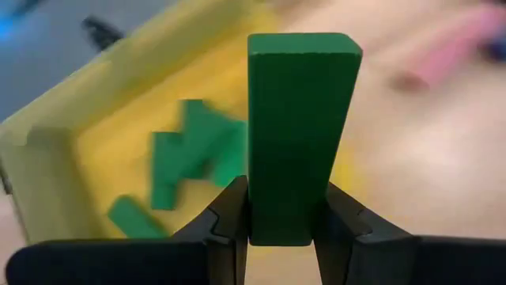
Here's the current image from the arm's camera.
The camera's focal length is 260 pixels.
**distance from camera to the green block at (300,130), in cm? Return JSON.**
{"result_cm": 6.6}

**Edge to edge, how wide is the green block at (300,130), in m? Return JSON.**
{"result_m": 0.024}

